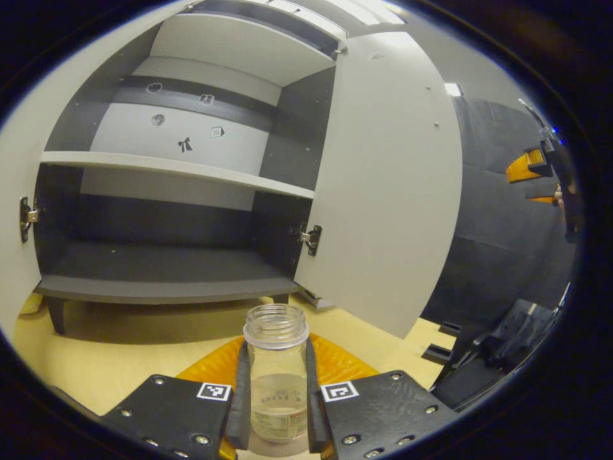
**Question:** Let me know the depth of point column 246, row 207. Use mm.
**Answer:** 562

**Question:** Let me know the depth of the cabinet at column 163, row 191. Use mm.
**Answer:** 400

**Question:** Let me know the depth of point column 328, row 147. Use mm.
**Answer:** 388

**Question:** Let me know the depth of point column 158, row 370. Use mm.
**Answer:** 173

**Question:** Let me know the depth of point column 415, row 187. Use mm.
**Answer:** 259

**Question:** Let me know the depth of point column 219, row 308. Use mm.
**Answer:** 416

